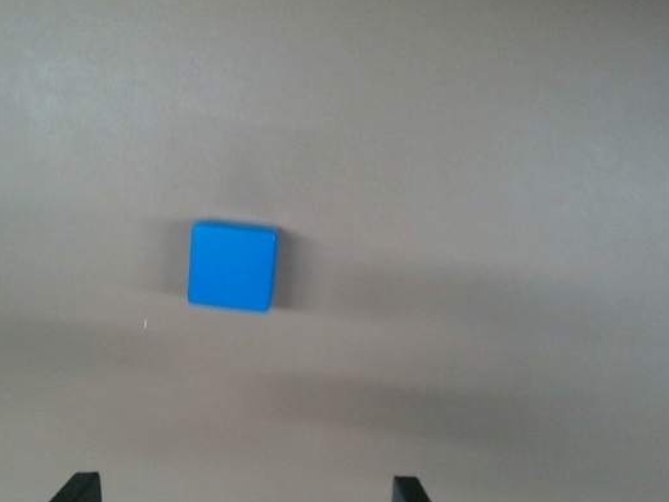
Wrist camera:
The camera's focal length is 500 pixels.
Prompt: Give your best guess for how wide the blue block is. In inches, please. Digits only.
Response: 2.0

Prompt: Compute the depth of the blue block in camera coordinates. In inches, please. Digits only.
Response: 11.6

